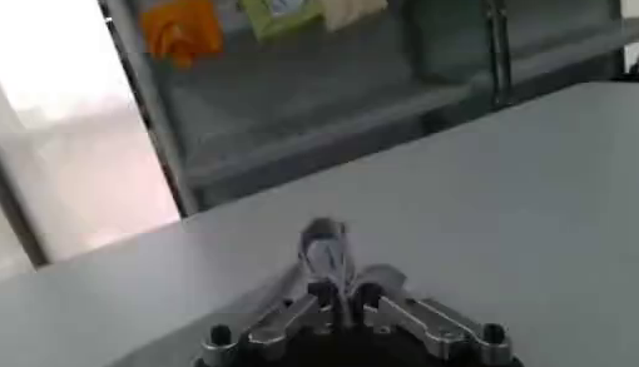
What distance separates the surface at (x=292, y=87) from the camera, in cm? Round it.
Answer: About 151 cm.
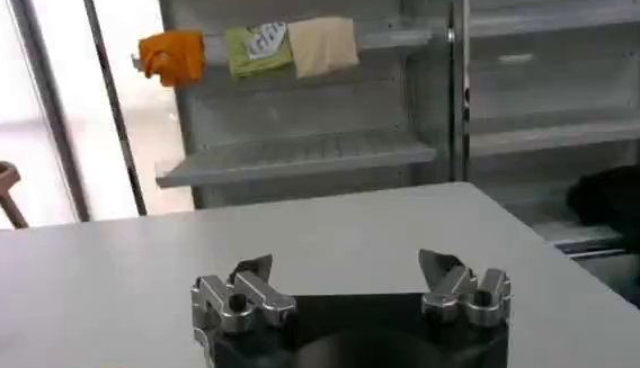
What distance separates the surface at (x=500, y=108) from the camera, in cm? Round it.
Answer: About 149 cm.
